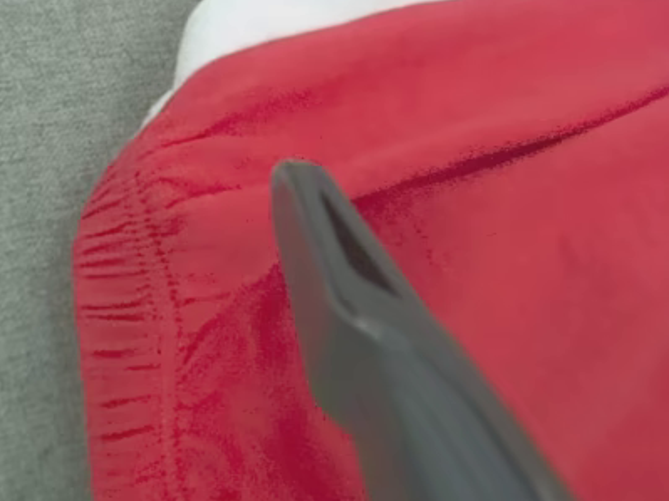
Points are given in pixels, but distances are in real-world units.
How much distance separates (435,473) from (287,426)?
7.9 cm

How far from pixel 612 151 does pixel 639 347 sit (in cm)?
3.8

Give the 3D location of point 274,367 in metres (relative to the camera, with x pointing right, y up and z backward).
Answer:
(-0.011, -0.021, -0.151)

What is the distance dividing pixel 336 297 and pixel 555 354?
9.1 cm

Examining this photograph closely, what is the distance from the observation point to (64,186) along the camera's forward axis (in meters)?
0.15

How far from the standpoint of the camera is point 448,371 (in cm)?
8.0

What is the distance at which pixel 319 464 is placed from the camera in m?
0.15

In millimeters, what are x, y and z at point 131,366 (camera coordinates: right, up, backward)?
(-36, -21, -145)

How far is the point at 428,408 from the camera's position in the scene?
0.08 m

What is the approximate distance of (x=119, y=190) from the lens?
0.14m

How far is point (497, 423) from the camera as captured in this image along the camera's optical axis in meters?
0.08

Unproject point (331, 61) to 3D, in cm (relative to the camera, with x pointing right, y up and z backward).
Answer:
(0.0, 3.6, -15.6)

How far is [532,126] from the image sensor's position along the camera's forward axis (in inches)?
6.75

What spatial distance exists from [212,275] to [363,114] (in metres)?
0.04

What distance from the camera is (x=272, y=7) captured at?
0.512 ft

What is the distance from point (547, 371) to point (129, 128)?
9.0 centimetres

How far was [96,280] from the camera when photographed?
14.4cm
